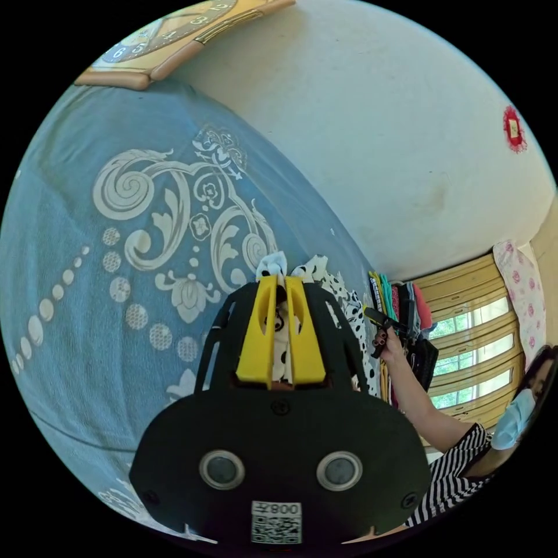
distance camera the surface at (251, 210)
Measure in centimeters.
25.4

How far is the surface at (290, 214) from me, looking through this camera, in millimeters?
351

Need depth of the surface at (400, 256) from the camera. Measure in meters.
1.129

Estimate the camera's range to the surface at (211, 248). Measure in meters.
0.183

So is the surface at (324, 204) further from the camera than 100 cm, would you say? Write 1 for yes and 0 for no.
0

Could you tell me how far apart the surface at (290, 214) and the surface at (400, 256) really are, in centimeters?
123.9

